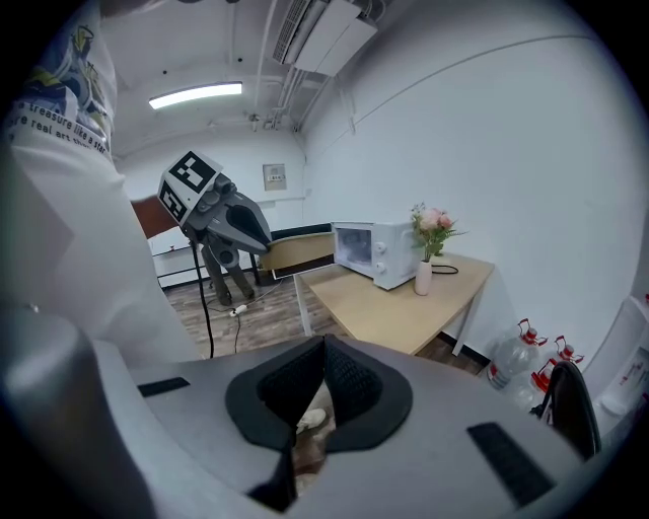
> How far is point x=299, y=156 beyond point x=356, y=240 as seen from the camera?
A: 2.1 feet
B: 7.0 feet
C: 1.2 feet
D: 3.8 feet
B
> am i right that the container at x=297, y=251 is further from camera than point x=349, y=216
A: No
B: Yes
A
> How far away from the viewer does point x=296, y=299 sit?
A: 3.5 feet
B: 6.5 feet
B
